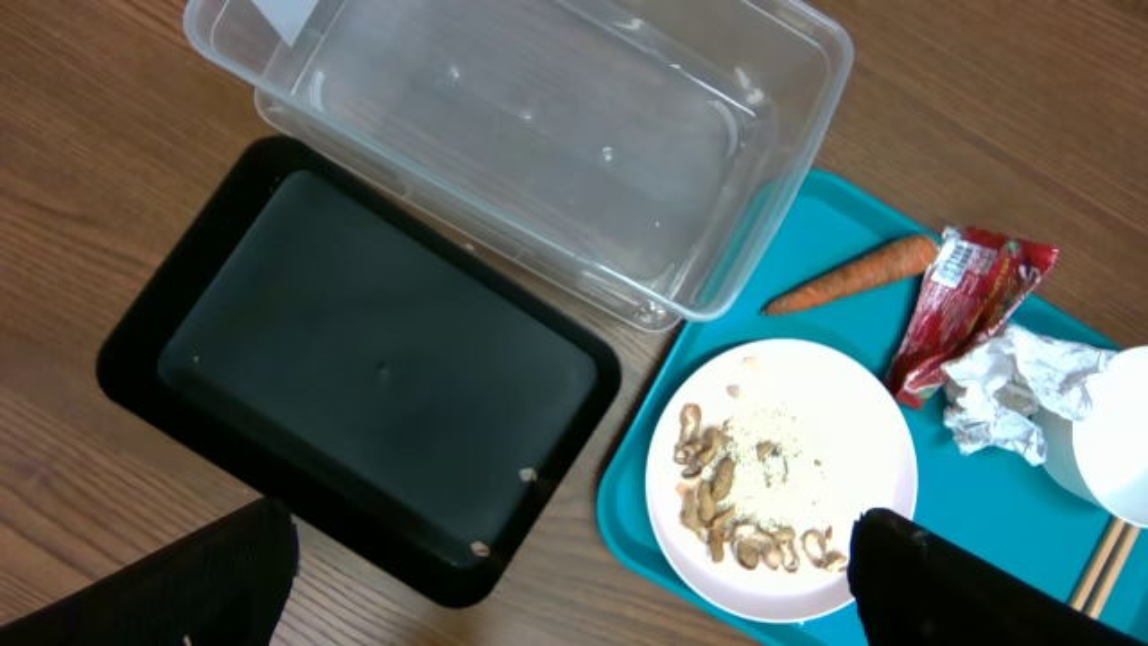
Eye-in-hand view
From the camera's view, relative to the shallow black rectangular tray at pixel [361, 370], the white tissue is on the right.
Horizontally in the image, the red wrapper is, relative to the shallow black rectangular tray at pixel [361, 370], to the right.
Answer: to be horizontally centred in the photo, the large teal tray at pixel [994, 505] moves left.
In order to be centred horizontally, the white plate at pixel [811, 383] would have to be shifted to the left.
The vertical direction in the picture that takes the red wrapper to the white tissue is down.
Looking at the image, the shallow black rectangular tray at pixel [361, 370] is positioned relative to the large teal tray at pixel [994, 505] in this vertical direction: up.
